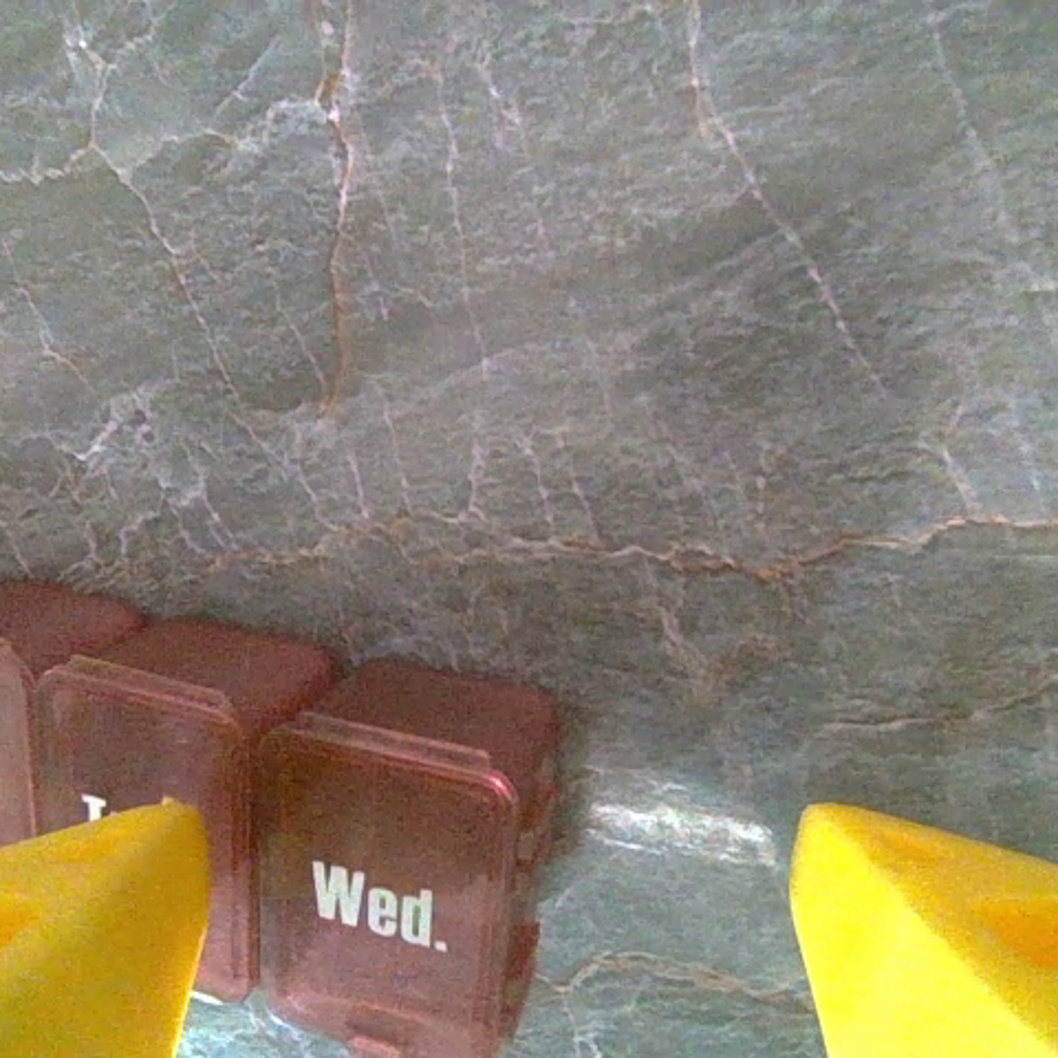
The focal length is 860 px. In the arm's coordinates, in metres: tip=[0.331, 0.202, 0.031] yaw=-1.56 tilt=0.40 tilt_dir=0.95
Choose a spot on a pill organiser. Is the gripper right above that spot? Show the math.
Pill organiser: pixel (402, 816)
Where the gripper would land: (501, 845)
Error right in the image ≈ -0.007 m
Error up in the image ≈ 0.007 m
Image right, in the arm's axes = (cos(yaw), sin(yaw)) = (cos(-1.56), sin(-1.56)) = (0.011, -1.000)
Image up, in the arm's axes = (-sin(yaw), cos(yaw)) = (1.000, 0.011)
Move = error right * image right + error up * image up = -0.007 * (0.011, -1.000) + 0.007 * (1.000, 0.011) = (0.007, 0.007) m
Goal = tip + move = (0.331, 0.202) + (0.007, 0.007) = (0.338, 0.209) m
Distance to move = sqrt(0.007^2 + 0.007^2) = 0.010 m
Lined up (within 0.02 m)? 0.010 < 0.02, so yes
